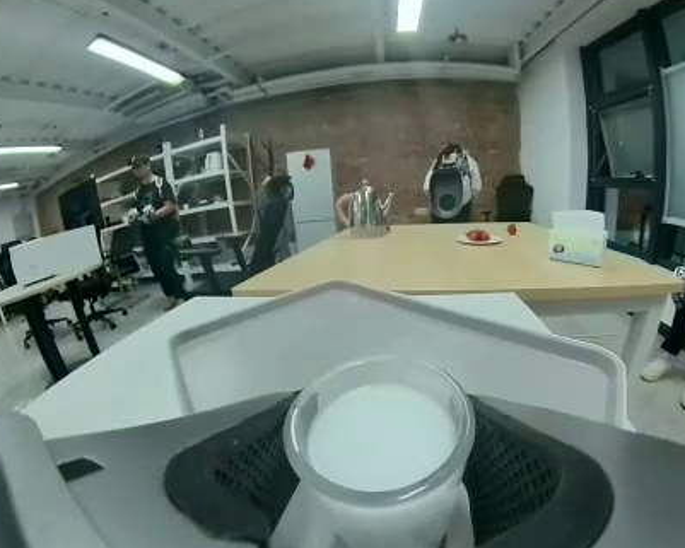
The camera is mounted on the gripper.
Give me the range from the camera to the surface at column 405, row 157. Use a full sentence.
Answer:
From the viewpoint of this photo, the surface at column 405, row 157 is 3.23 m away.
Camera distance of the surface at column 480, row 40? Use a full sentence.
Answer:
In this image, the depth of the surface at column 480, row 40 is roughly 2.19 m.
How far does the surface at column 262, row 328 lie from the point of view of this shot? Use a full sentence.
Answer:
The camera sees the surface at column 262, row 328 at a depth of 0.32 m.
